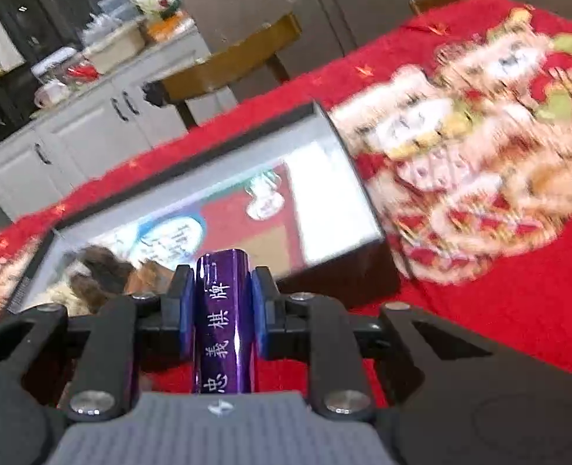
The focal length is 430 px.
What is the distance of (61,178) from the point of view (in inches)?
73.85

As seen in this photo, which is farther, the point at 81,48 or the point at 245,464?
the point at 81,48

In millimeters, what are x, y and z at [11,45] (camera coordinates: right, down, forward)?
(-1485, -992, 1878)

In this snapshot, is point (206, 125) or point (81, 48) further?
point (81, 48)

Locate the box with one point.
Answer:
[349,174]

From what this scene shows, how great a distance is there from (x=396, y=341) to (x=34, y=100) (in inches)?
88.13

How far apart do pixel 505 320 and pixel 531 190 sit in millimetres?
95

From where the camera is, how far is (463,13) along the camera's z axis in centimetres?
49.3

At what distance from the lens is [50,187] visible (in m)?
1.895

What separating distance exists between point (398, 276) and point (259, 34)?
3.140 ft

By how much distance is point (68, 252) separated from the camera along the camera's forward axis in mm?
440

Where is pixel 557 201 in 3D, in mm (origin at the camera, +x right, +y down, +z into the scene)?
(164, -12, 225)

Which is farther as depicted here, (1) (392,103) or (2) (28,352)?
(1) (392,103)

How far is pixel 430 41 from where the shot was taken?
0.466 m

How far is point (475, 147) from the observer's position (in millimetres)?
300

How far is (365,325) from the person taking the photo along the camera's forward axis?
9.5cm

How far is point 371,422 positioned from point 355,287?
17.3 centimetres

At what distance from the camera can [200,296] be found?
123mm
